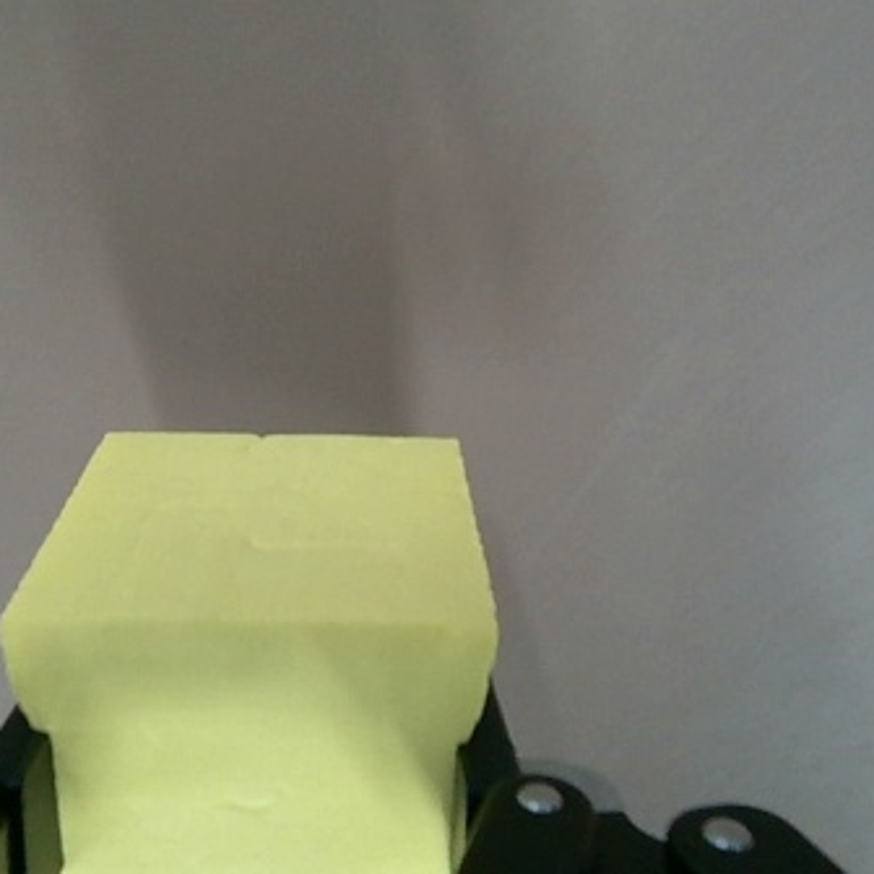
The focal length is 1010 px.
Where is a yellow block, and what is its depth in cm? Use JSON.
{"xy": [253, 635], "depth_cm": 12.3}
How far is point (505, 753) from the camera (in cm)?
12.9
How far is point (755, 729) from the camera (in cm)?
23.8
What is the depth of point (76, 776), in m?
0.132
